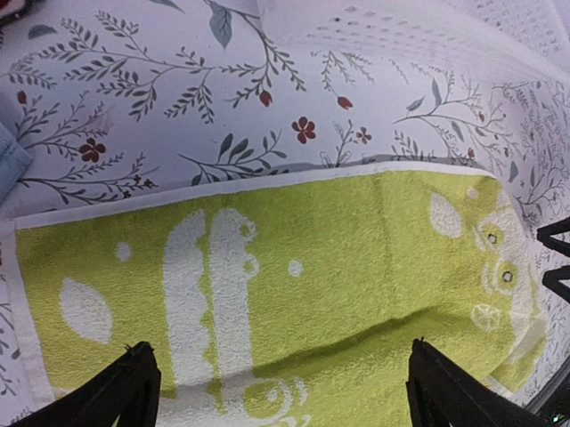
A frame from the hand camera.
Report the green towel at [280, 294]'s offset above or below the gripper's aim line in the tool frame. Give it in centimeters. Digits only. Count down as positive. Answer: 3.2
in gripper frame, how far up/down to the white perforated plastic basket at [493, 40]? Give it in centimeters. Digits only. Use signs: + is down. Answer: -11.7
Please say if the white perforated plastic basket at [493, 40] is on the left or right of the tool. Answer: right
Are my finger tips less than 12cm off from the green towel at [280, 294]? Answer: Yep
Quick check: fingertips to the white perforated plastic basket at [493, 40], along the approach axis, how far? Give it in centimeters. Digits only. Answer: 7.8
